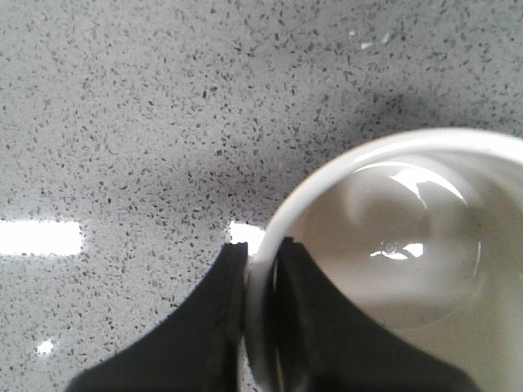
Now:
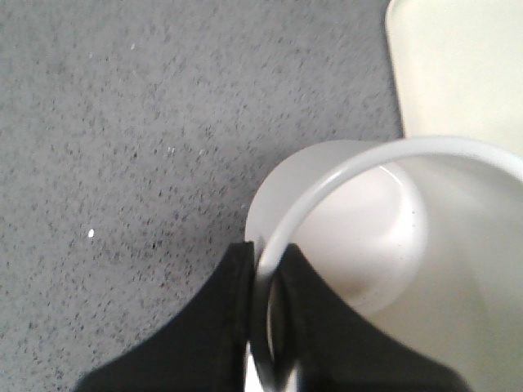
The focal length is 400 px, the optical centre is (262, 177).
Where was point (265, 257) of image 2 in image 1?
moved
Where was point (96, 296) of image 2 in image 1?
[125, 164]
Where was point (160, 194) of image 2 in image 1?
[212, 11]
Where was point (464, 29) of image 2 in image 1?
out of view
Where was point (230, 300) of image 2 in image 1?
on the gripper
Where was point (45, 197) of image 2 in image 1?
[43, 13]
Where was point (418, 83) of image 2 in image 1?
out of view
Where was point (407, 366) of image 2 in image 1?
on the gripper
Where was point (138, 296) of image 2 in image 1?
[182, 170]
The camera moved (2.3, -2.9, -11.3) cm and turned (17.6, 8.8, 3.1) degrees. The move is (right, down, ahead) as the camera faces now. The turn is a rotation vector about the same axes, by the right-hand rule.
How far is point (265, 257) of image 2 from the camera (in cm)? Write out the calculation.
Match in image 1: it moved, so can't triangulate
Depth: about 10.5 cm
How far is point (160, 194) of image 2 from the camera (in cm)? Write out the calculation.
Match in image 1: (212, 11)
Lens distortion: small
Without the rotation = (212, 11) rotated by (-17.6, -8.8, -3.1) degrees = (148, 144)
Disparity in y = 144 - 194 = -50 px
Pixels from centre = 144 - 177 = -33 px
Depth = (focal length * move down - pixels from centre * move ahead) / disparity = (400 * (-2.9) - (-33) * (-11.3)) / (-50) = (-1160 - 372.9) / (-50) = -1532.9 / (-50) = 30.7 cm
